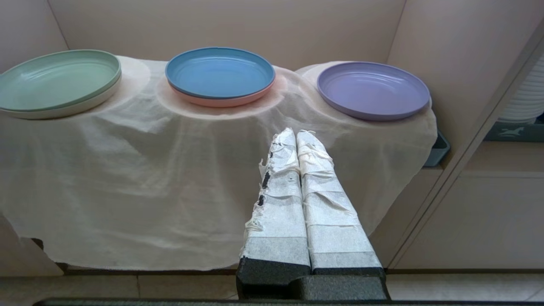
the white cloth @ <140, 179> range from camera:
42.9 cm.
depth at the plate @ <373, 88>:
53.3 cm.
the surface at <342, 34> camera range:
67.4 cm.
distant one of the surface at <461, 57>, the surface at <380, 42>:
The surface at <380, 42>.
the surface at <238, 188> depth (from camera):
45.9 cm.
